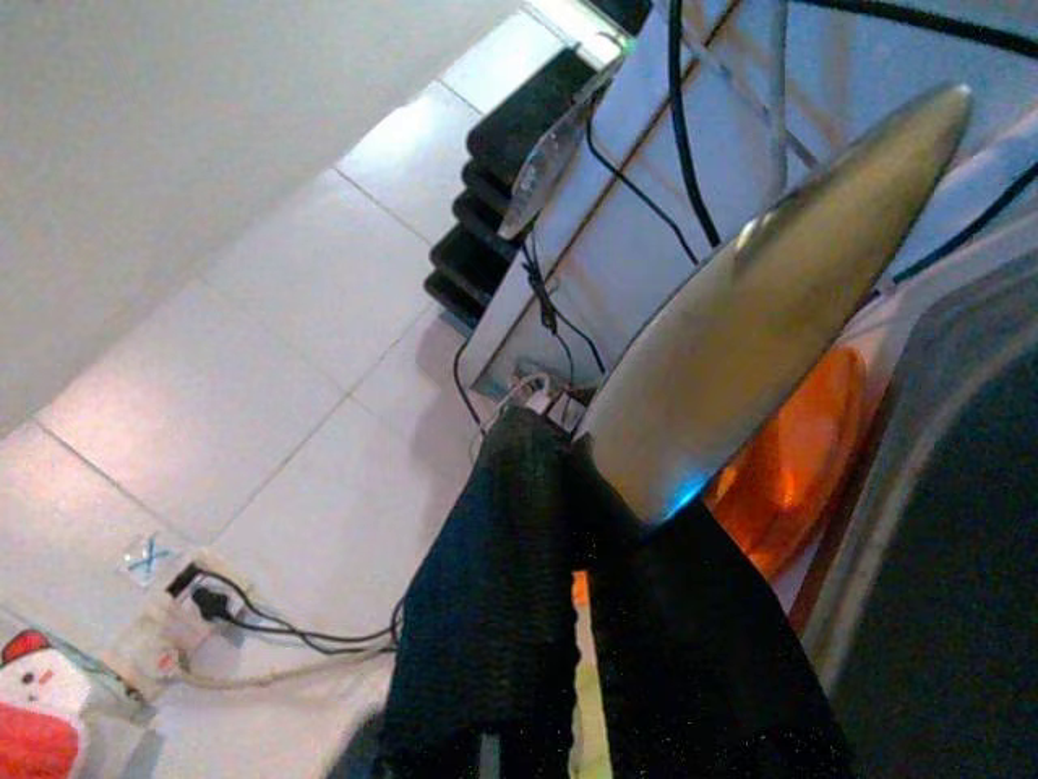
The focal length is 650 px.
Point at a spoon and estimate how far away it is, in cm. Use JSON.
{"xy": [763, 310], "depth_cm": 6.5}
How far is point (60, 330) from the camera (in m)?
0.855
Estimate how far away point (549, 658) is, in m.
0.060
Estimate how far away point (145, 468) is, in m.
0.828
